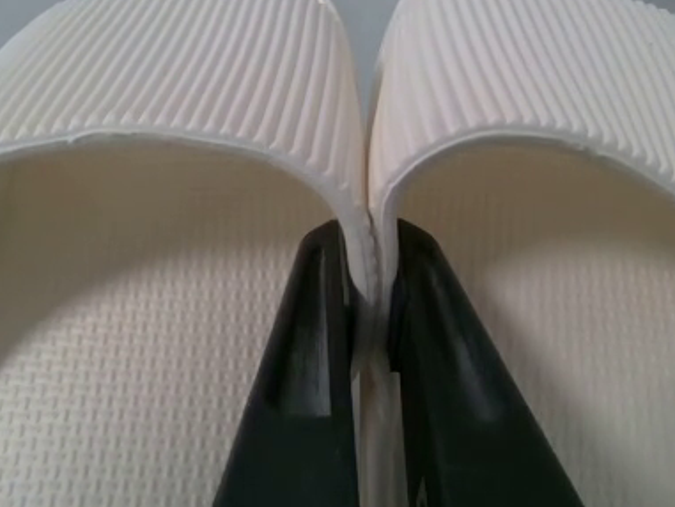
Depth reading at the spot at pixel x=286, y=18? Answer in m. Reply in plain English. From the lens, the spot at pixel x=286, y=18 is about 0.16 m away.
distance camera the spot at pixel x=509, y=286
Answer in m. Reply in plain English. The spot at pixel x=509, y=286 sits 0.15 m from the camera.
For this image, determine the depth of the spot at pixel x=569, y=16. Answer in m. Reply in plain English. The scene depth at the spot at pixel x=569, y=16 is 0.14 m.
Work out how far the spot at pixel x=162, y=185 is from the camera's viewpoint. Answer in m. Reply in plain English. Judging by eye, the spot at pixel x=162, y=185 is 0.16 m from the camera.
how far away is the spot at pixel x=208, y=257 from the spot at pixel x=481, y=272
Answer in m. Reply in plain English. A string stretched from the spot at pixel x=481, y=272 to the spot at pixel x=208, y=257 would measure 0.07 m.
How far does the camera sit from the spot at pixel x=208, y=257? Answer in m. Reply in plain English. In this image, the depth of the spot at pixel x=208, y=257 is roughly 0.16 m.
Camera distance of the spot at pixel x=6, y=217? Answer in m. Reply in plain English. The spot at pixel x=6, y=217 appears at a camera distance of 0.15 m.
